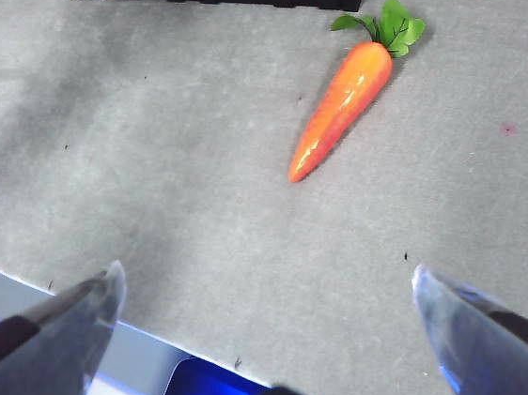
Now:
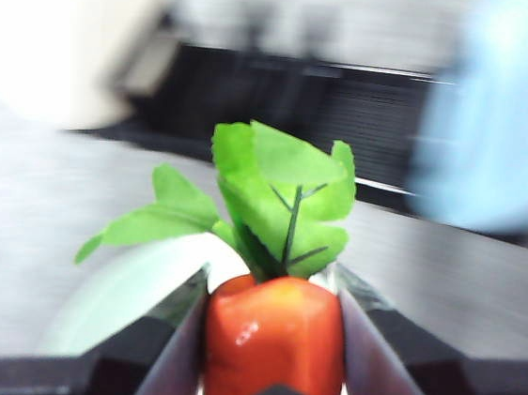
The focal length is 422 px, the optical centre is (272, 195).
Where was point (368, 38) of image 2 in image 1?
out of view
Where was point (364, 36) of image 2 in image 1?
out of view
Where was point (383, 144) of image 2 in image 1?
out of view
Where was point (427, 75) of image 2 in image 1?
out of view
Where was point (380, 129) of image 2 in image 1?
out of view
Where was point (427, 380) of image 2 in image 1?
on the gripper
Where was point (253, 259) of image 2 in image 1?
moved
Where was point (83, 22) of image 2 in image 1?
out of view
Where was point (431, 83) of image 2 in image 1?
out of view
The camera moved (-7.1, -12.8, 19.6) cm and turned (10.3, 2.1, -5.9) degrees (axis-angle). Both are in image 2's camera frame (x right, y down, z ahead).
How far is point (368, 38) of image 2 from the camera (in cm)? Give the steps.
In image 1: out of view, so can't triangulate
Depth by eye ≈ 37.8 cm
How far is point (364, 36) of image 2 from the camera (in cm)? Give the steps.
In image 1: out of view, so can't triangulate
Depth by eye ≈ 38.2 cm
